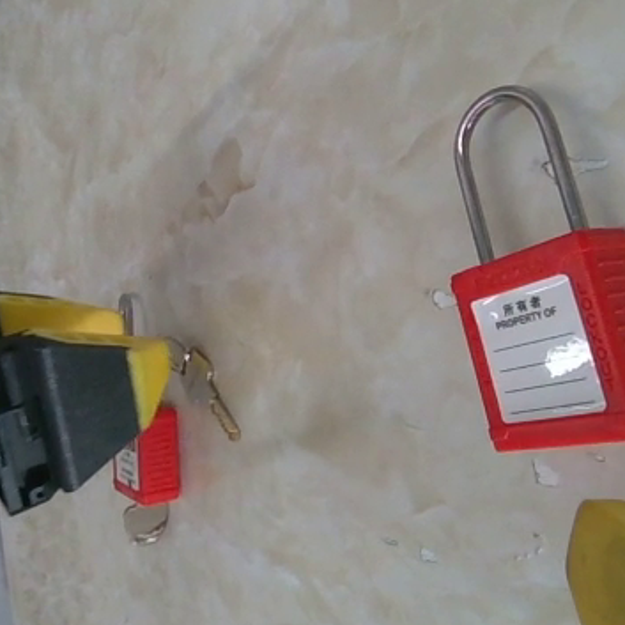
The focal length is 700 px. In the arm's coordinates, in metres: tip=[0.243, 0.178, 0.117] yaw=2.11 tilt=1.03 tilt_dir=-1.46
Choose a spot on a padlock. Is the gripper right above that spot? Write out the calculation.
Padlock: at (560, 328)
Going straight down, the gripper lands at: (622, 423)
Gap right in the picture ~ -0.014 m
Gap up in the picture ~ 0.018 m
Picture right, in the arm's axes = (cos(yaw), sin(yaw)) = (cos(2.11), sin(2.11)) = (-0.513, 0.858)
Picture up, in the arm's axes = (-sin(yaw), cos(yaw)) = (-0.858, -0.513)
Move = gap right * picture right + gap up * picture up = -0.014 * (-0.513, 0.858) + 0.018 * (-0.858, -0.513) = (-0.008, -0.021) m
Goal = tip + move = (0.243, 0.178) + (-0.008, -0.021) = (0.235, 0.157) m
Distance to move = sqrt((-0.008)**2 + (-0.021)**2) = 0.022 m
Lined up (within 0.02 m)? 0.022 >= 0.02, so no
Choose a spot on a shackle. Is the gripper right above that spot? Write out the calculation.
Shackle: at (521, 96)
Going straight down, the gripper lands at: (622, 423)
Gap right in the picture ~ -0.035 m
Gap up in the picture ~ 0.071 m
Picture right, in the arm's axes = (cos(yaw), sin(yaw)) = (cos(2.11), sin(2.11)) = (-0.513, 0.858)
Picture up, in the arm's axes = (-sin(yaw), cos(yaw)) = (-0.858, -0.513)
Move = gap right * picture right + gap up * picture up = -0.035 * (-0.513, 0.858) + 0.071 * (-0.858, -0.513) = (-0.043, -0.066) m
Goal = tip + move = (0.243, 0.178) + (-0.043, -0.066) = (0.200, 0.112) m
Distance to move = sqrt((-0.043)**2 + (-0.066)**2) = 0.079 m
Lined up (within 0.02 m)? 0.079 >= 0.02, so no
